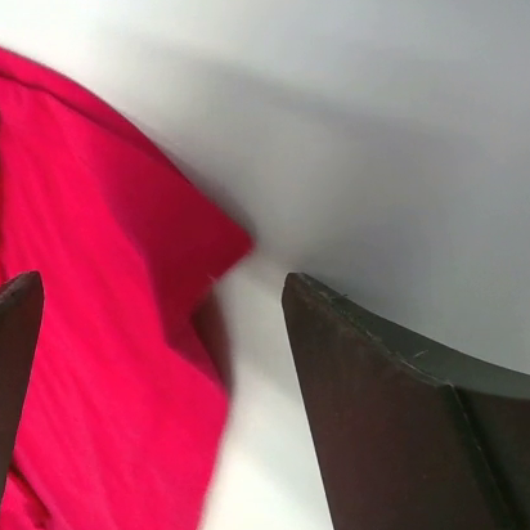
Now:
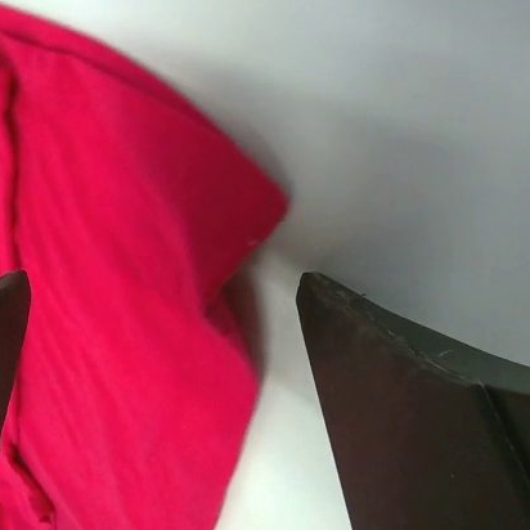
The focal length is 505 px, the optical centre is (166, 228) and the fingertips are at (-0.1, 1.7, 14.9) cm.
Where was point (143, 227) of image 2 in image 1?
[118, 254]
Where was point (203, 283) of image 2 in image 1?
[174, 310]
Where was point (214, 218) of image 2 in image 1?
[179, 254]
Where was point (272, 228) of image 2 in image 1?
[233, 263]
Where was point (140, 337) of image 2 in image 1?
[120, 356]
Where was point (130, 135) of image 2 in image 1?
[102, 171]
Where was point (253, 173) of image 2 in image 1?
[216, 213]
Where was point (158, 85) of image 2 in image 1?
[127, 126]
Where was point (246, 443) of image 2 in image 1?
[220, 457]
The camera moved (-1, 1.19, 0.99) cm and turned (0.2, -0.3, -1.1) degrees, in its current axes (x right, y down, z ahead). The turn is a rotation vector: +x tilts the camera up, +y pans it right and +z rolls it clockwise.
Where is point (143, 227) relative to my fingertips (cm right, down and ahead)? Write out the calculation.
Same point in image 1: (118, 254)
Lens distortion: small
Corrected for the turn = (118, 254) rotated by (-0.2, 0.3, 1.1) degrees = (120, 255)
Parallax in y = 255 − 227 = 28 px
Pixels from centre = 255 − 228 = 27 px
Depth = (focal length × move down − pixels from centre × move ahead) / parallax = (505 × 1.19 − 27 × 0.99) / 28 = (600.95 − 26.73) / 28 = 574.22 / 28 = 20.5 cm
Right of the camera = (x − centre x) × depth / focal length = (143 − 166) × 20.5 / 505 = -0.9 cm
Down from the camera = (y − centre y) × depth / focal length = (227 − 228) × 20.5 / 505 = 0.0 cm
From the fingertips = (right, down, depth) − fingertips = (-0.9, 0.0, 20.5) − (-0.1, 1.7, 14.9) = (-0.8, -1.7, 5.6) cm
Between the fingers? no
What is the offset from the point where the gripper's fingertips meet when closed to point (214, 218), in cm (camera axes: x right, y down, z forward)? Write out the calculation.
Same point in image 1: (179, 254)
Lens distortion: small
Corrected for the turn = (179, 254) rotated by (-0.2, 0.3, 1.1) degrees = (181, 256)
Parallax in y = 256 − 218 = 38 px
Pixels from centre = 256 − 228 = 28 px
Depth = (focal length × move down − pixels from centre × move ahead) / parallax = (505 × 1.19 − 28 × 0.99) / 38 = (600.95 − 27.72) / 38 = 573.23 / 38 = 15.1 cm
Right of the camera = (x − centre x) × depth / focal length = (214 − 166) × 15.1 / 505 = 1.4 cm
Down from the camera = (y − centre y) × depth / focal length = (218 − 228) × 15.1 / 505 = -0.3 cm
From the fingertips = (right, down, depth) − fingertips = (1.4, -0.3, 15.1) − (-0.1, 1.7, 14.9) = (1.5, -2.0, 0.2) cm
Between the fingers? no
